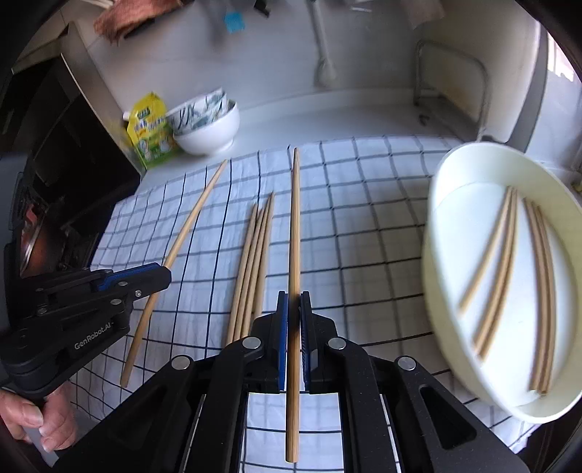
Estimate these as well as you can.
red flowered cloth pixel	red flowered cloth not visible
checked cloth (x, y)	column 364, row 225
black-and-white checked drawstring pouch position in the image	not in view
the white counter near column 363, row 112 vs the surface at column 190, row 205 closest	the surface at column 190, row 205
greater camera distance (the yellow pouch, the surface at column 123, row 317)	the yellow pouch
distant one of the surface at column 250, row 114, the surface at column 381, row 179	the surface at column 250, row 114
